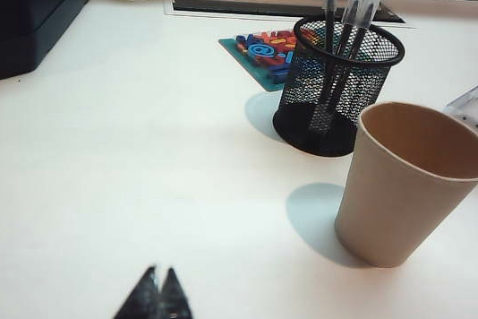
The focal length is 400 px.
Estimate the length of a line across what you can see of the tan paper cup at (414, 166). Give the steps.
Actual span ≈ 10.9 cm
Opposite edges: (391, 267), (428, 107)
Apparent span = √((428 − 391)² + (267 − 107)²) = 164 px
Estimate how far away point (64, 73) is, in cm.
43.3
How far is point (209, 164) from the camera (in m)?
0.342
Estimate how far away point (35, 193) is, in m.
0.298
